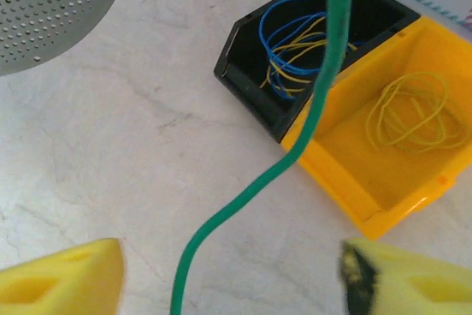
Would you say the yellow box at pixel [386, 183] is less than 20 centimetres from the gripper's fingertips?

nope

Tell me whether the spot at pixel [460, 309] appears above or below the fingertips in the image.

below

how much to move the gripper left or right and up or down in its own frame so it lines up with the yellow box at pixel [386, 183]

15.2 centimetres to the right, 11.8 centimetres down

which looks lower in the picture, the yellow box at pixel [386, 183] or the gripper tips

the gripper tips

